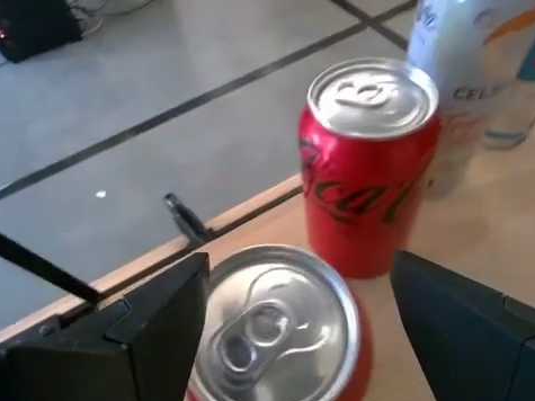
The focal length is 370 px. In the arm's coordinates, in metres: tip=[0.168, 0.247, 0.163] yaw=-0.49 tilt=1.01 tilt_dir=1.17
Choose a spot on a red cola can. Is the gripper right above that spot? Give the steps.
Red cola can: at (369, 128)
Spot straight below the gripper: (304, 270)
Error right in the picture ≈ 0.031 m
Error up in the picture ≈ 0.064 m
Picture right, in the arm's axes = (cos(yaw), sin(yaw)) = (cos(-0.49), sin(-0.49)) = (0.882, -0.471)
Picture up, in the arm's axes = (-sin(yaw), cos(yaw)) = (0.471, 0.882)
Move = error right × picture right + error up × picture up = 0.031 × (0.882, -0.471) + 0.064 × (0.471, 0.882) = (0.057, 0.042) m
New position = tip + move = (0.168, 0.247) + (0.057, 0.042) = (0.225, 0.289) m
Length of the move = √(0.057² + 0.042²) = 0.071 m
Lined up (within 0.02 m)? 0.071 ≥ 0.02, so no
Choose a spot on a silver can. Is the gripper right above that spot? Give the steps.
Silver can: at (279, 347)
Spot straight below the gripper: (304, 270)
Error right in the picture ≈ -0.008 m
Error up in the picture ≈ -0.021 m
Picture right, in the arm's axes = (cos(yaw), sin(yaw)) = (cos(-0.49), sin(-0.49)) = (0.882, -0.471)
Picture up, in the arm's axes = (-sin(yaw), cos(yaw)) = (0.471, 0.882)
Move = error right × picture right + error up × picture up = -0.008 × (0.882, -0.471) + (-0.021) × (0.471, 0.882) = (-0.017, -0.015) m
New position = tip + move = (0.168, 0.247) + (-0.017, -0.015) = (0.151, 0.232) m
Length of the move = √((-0.017)² + (-0.015)²) = 0.023 m
Lined up (within 0.02 m)? 0.023 ≥ 0.02, so no
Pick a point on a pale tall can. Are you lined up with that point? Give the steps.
Pale tall can: at (474, 34)
Spot straight below the gripper: (304, 270)
Error right in the picture ≈ 0.083 m
Error up in the picture ≈ 0.108 m
Picture right, in the arm's axes = (cos(yaw), sin(yaw)) = (cos(-0.49), sin(-0.49)) = (0.882, -0.471)
Picture up, in the arm's axes = (-sin(yaw), cos(yaw)) = (0.471, 0.882)
Move = error right × picture right + error up × picture up = 0.083 × (0.882, -0.471) + 0.108 × (0.471, 0.882) = (0.124, 0.056) m
New position = tip + move = (0.168, 0.247) + (0.124, 0.056) = (0.292, 0.303) m
Length of the move = √(0.124² + 0.056²) = 0.136 m
Lined up (within 0.02 m)? 0.136 ≥ 0.02, so no
